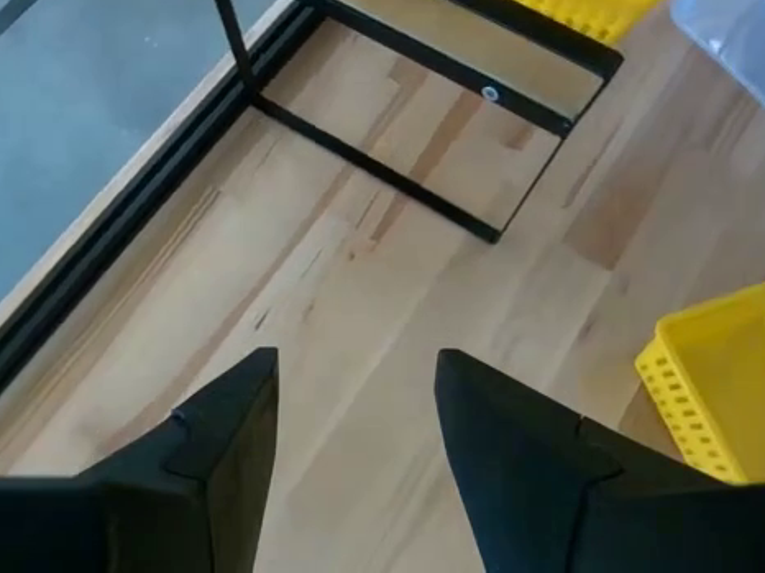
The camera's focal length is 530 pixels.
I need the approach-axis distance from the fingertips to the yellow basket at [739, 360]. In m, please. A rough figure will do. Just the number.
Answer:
0.19
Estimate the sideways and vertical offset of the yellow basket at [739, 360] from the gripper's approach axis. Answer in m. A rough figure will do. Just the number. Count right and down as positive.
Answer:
[+0.24, +0.10]
